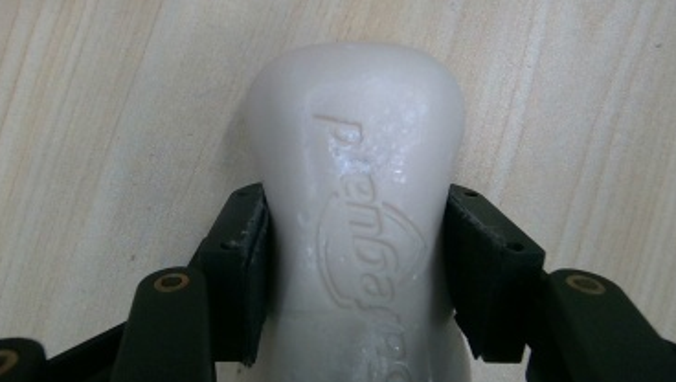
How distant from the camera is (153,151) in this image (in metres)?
0.110

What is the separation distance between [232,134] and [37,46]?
0.062 metres

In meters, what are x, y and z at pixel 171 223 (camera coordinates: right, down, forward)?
(-0.047, 0.009, 0.110)

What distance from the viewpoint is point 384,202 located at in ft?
0.241

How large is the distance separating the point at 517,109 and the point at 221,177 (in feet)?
0.284

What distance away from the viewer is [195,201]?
4.33 inches

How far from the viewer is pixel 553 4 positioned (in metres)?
0.118

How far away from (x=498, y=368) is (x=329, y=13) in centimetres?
10.7

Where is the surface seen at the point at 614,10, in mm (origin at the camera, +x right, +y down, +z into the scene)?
(80, -53, 119)

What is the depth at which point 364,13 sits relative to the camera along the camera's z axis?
0.115 m

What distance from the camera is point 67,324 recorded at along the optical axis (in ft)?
0.351

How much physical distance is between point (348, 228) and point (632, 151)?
97 mm

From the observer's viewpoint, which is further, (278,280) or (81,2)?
(81,2)

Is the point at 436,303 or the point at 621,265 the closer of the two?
the point at 436,303

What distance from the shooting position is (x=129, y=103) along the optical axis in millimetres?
110

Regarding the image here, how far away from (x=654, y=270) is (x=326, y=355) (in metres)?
0.104

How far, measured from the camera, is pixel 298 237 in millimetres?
73

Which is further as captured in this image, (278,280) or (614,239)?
(614,239)

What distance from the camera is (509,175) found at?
0.116 m

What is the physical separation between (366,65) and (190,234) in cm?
6.8

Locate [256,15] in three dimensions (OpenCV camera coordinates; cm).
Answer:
(-2.4, -5.0, 11.3)
